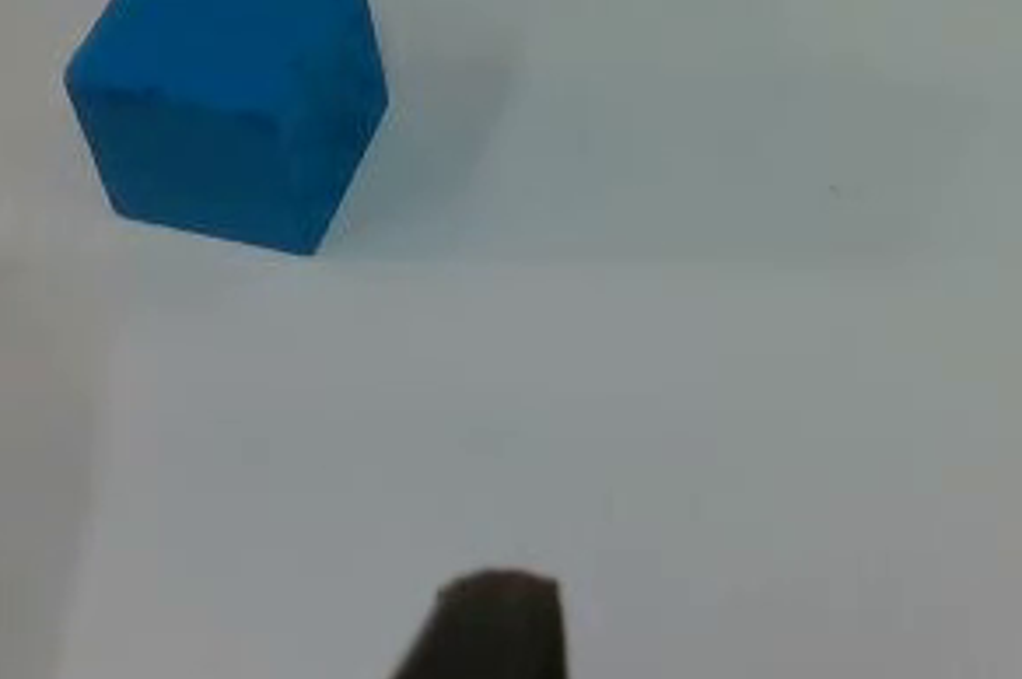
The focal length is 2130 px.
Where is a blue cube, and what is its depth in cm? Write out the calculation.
Location: (225, 85)
Opposite edges: (76, 56), (381, 117)
Size in pixels = √((381 - 76)² + (117 - 56)²) = 311 px
Physical size ≈ 7.2 cm
Depth = focal length × physical size / size in pixels = 2130 × 7.2 / 311 = 49.3 cm
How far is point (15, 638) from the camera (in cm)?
42.2
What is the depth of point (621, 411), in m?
0.450
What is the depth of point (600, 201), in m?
0.486
